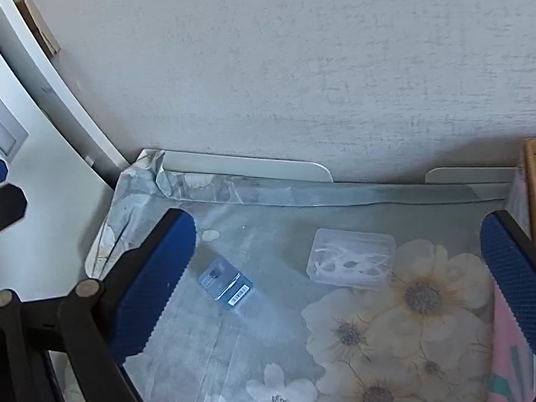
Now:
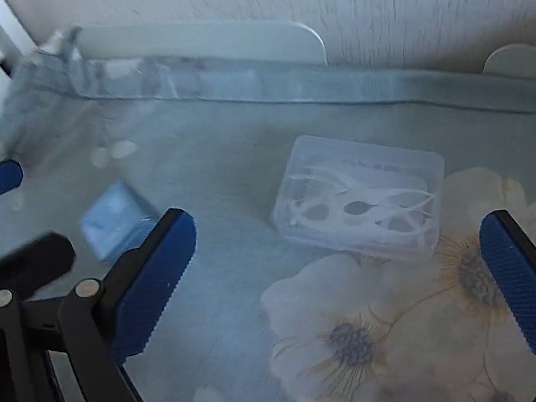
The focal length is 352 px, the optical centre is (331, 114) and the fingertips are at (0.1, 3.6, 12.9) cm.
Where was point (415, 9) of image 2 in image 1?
[378, 154]
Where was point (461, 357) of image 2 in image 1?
[407, 341]
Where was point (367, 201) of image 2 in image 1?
[355, 260]
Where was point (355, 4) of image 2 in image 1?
[345, 153]
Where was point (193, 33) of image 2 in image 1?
[248, 163]
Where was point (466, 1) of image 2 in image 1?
[406, 149]
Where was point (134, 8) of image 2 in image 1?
[207, 146]
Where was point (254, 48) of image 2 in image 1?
[287, 173]
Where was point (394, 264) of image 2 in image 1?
[370, 292]
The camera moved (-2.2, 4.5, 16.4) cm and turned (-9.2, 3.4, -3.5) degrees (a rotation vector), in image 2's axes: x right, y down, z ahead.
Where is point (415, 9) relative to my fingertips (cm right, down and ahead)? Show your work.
Match in image 1: (378, 154)
Lens distortion: too large to triangulate
Estimated depth ≈ 18.8 cm
Right of the camera ≈ 4.7 cm
Down from the camera ≈ -5.9 cm
From the fingertips = (right, down, depth) - fingertips = (4.7, -5.9, 18.8) - (0.1, 3.6, 12.9) = (4.6, -9.5, 5.9) cm
If I closed now, would that point be between the fingertips? no
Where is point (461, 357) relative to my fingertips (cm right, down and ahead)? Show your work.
Match in image 1: (407, 341)
Lens distortion: too large to triangulate
Estimated depth ≈ 13.0 cm
Right of the camera ≈ 6.2 cm
Down from the camera ≈ 11.6 cm
From the fingertips = (right, down, depth) - fingertips = (6.2, 11.6, 13.0) - (0.1, 3.6, 12.9) = (6.1, 8.0, 0.1) cm
If I closed now, would that point be between the fingertips? no
